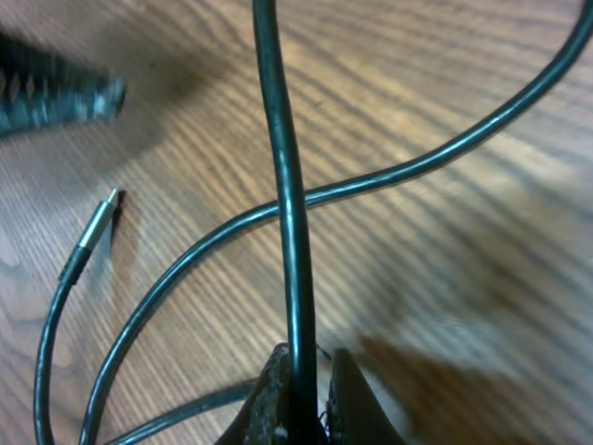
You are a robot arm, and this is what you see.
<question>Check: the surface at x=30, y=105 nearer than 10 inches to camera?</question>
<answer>Yes.</answer>
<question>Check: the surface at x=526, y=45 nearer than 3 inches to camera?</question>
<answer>No.</answer>
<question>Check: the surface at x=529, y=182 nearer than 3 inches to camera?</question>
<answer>No.</answer>
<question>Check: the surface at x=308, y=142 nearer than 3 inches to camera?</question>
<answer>No.</answer>
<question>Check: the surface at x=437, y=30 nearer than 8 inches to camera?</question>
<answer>Yes.</answer>
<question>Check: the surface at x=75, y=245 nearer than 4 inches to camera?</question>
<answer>No.</answer>
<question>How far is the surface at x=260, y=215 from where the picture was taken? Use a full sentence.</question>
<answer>The surface at x=260, y=215 has a depth from the camera of 5.5 inches.</answer>
